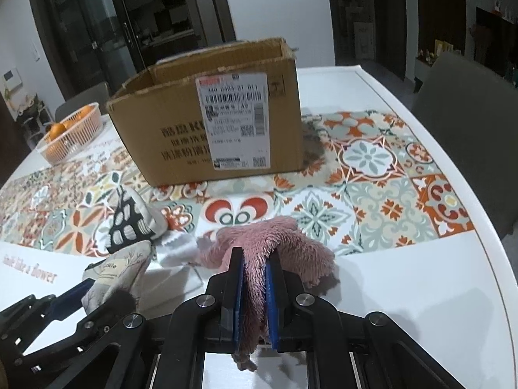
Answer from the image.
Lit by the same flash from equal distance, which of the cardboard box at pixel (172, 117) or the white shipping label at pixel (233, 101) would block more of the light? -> the cardboard box
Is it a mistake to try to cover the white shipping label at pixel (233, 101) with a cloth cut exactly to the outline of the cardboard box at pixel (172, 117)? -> no
